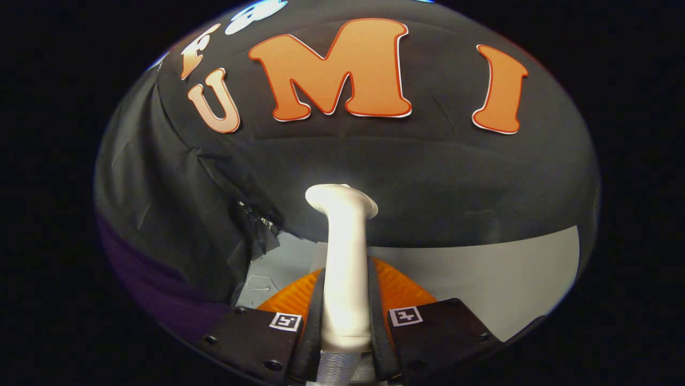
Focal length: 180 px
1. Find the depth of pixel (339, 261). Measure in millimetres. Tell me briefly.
118mm from the camera.
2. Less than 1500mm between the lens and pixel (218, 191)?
Yes.
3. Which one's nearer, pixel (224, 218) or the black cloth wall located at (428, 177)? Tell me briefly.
It looks like the black cloth wall located at (428, 177) is nearer.
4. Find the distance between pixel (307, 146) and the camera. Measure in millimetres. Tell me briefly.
It's about 539mm away.
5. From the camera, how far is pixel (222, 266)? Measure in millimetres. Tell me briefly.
Looks like 956mm.
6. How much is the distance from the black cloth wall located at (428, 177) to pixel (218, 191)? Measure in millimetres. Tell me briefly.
Roughly 1117mm.
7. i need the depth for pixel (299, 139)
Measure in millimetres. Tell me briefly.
Somewhere near 518mm.
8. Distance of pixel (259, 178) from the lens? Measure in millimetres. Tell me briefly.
Approximately 795mm.
